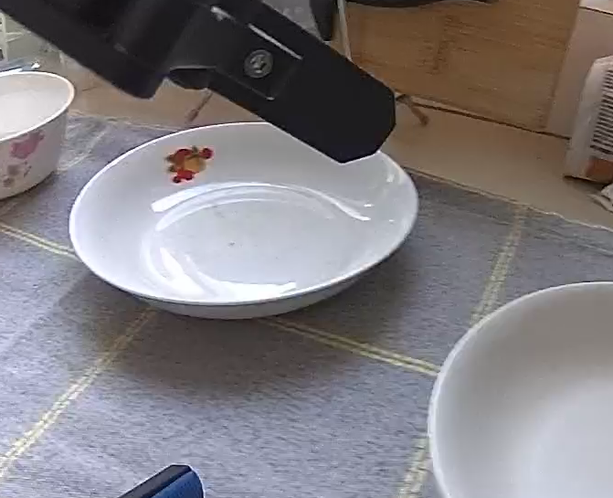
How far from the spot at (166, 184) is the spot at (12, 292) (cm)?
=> 11.5 cm
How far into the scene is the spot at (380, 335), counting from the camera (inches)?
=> 12.3 in
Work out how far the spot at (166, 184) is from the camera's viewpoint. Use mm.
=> 406 mm
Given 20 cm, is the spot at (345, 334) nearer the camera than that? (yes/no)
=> No
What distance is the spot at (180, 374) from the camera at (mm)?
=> 292 mm
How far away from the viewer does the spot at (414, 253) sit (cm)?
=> 36.6 cm
